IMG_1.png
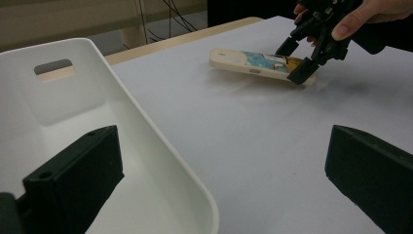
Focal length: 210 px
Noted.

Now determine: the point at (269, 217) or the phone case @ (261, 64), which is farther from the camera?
The phone case @ (261, 64).
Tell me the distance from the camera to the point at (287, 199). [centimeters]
20.1 cm.
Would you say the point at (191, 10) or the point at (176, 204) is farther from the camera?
The point at (191, 10).
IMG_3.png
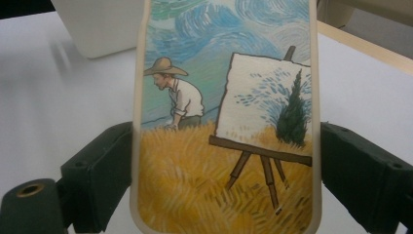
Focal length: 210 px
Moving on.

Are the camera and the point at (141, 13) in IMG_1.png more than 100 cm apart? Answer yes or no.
Yes.
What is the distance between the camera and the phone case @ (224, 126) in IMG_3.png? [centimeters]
7.7 cm.
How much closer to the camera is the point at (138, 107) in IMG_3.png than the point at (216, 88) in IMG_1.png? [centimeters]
26.4 cm.
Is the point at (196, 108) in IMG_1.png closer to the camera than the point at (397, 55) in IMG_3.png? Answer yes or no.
Yes.
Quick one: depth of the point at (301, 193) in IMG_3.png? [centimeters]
7.6 cm.
